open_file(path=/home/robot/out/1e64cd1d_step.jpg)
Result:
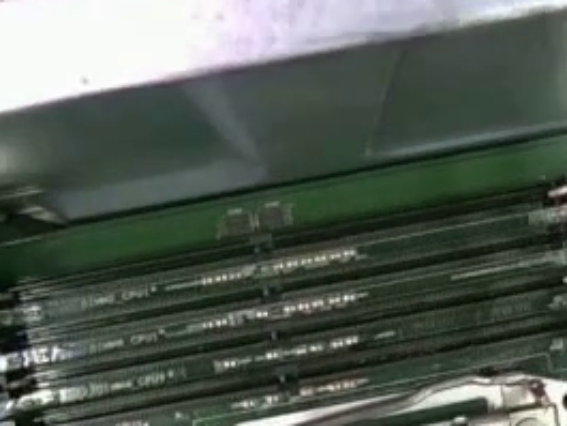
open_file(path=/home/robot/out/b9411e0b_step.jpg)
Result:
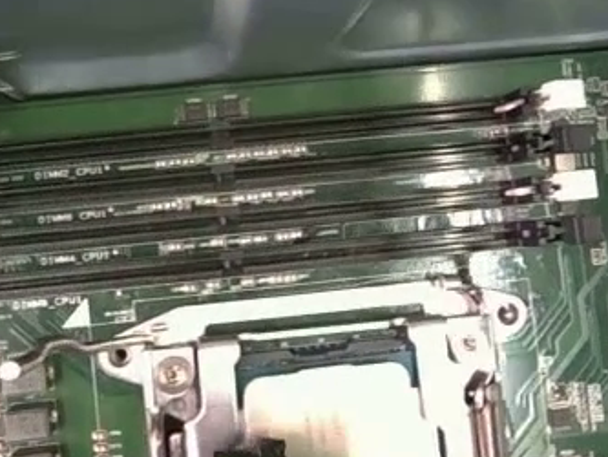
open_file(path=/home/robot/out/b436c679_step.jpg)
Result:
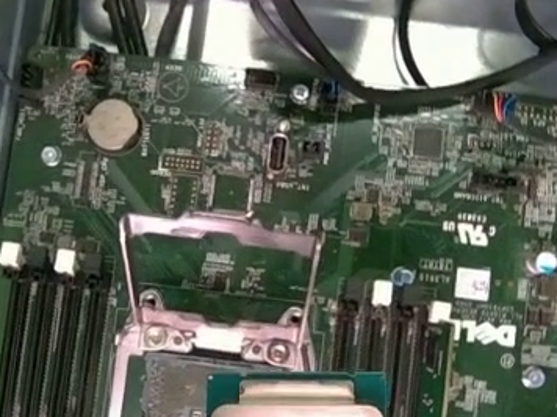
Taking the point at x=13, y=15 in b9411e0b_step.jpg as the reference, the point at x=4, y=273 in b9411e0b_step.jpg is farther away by 3.9cm.
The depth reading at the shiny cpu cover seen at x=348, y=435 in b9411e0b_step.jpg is 17.0cm.
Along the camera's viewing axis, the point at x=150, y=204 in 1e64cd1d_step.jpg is 20.1cm out.
